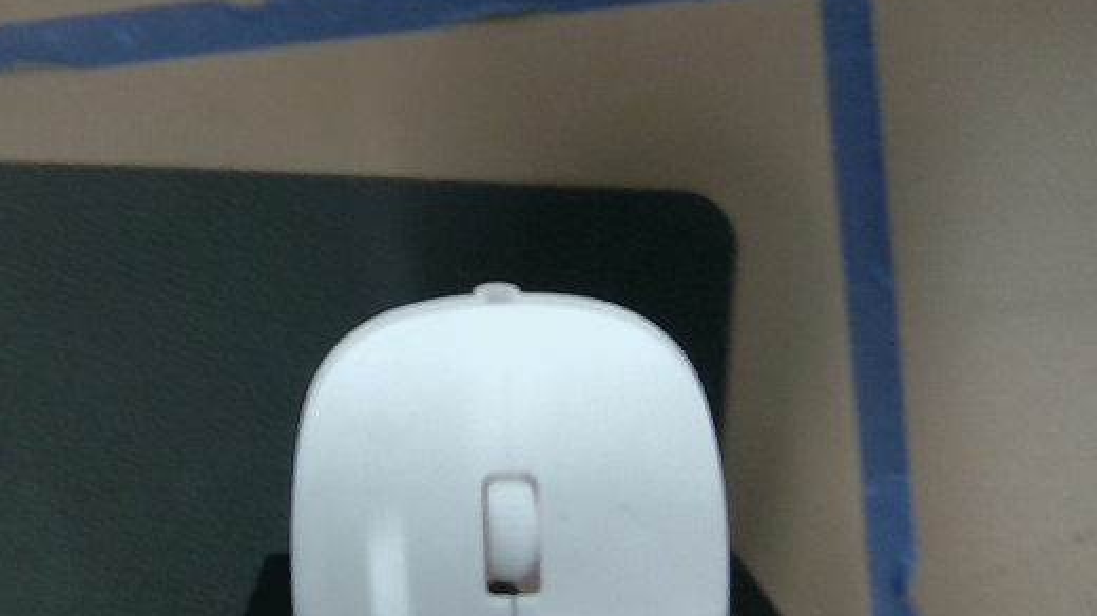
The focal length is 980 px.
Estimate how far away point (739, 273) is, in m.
0.19
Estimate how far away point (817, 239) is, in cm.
18.9
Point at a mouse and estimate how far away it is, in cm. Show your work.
Location: (509, 505)
Edge pixels: (292, 517), (724, 517)
Apparent size = 724 − 292 = 432 px
True size ≈ 6.0 cm
Distance = focal length × true size ÷ apparent size = 980 × 6.0 ÷ 432 = 13.6 cm
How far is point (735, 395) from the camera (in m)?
0.19
